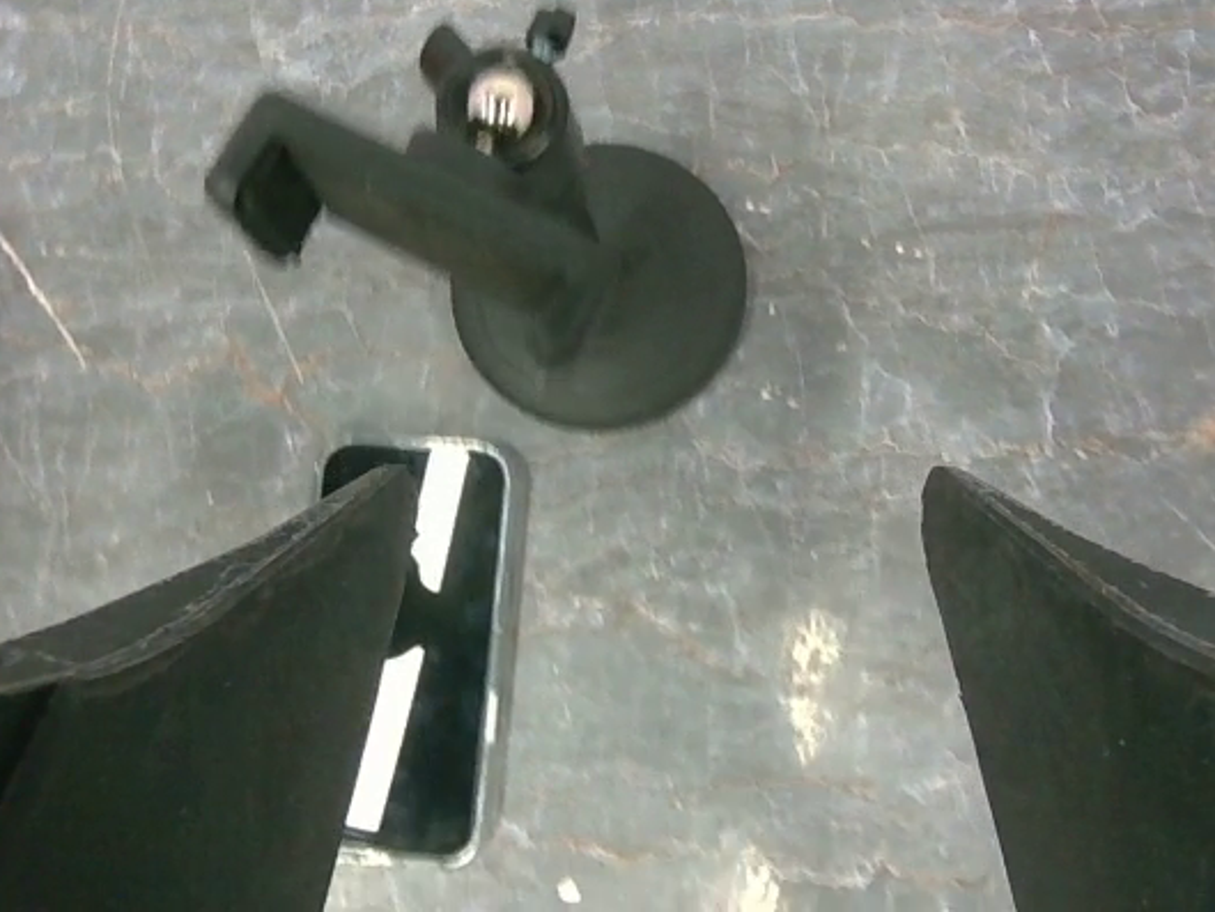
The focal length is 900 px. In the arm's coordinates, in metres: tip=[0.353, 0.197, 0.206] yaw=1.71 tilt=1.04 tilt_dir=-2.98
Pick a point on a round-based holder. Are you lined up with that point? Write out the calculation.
Round-based holder: pixel (664, 331)
Going straight down, the gripper lands at: (694, 508)
Error right in the image ~ -0.010 m
Error up in the image ~ 0.064 m
Image right, in the arm's axes = (cos(yaw), sin(yaw)) = (cos(1.71), sin(1.71)) = (-0.139, 0.990)
Image up, in the arm's axes = (-sin(yaw), cos(yaw)) = (-0.990, -0.139)
Move = error right * image right + error up * image up = -0.010 * (-0.139, 0.990) + 0.064 * (-0.990, -0.139) = (-0.062, -0.019) m
Target = tip + move = (0.353, 0.197) + (-0.062, -0.019) = (0.291, 0.178) m
Length of the move = sqrt((-0.062)**2 + (-0.019)**2) = 0.065 m
Lined up (within 0.02 m)? 0.065 >= 0.02, so no
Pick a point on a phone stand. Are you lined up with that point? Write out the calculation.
Phone stand: pixel (593, 258)
Going straight down, the gripper lands at: (694, 508)
Error right in the image ~ -0.013 m
Error up in the image ~ 0.041 m
Image right, in the arm's axes = (cos(yaw), sin(yaw)) = (cos(1.71), sin(1.71)) = (-0.139, 0.990)
Image up, in the arm's axes = (-sin(yaw), cos(yaw)) = (-0.990, -0.139)
Move = error right * image right + error up * image up = -0.013 * (-0.139, 0.990) + 0.041 * (-0.990, -0.139) = (-0.039, -0.019) m
Target = tip + move = (0.353, 0.197) + (-0.039, -0.019) = (0.314, 0.178) m
Length of the move = sqrt((-0.039)**2 + (-0.019)**2) = 0.043 m
Lined up (within 0.02 m)? 0.043 >= 0.02, so no
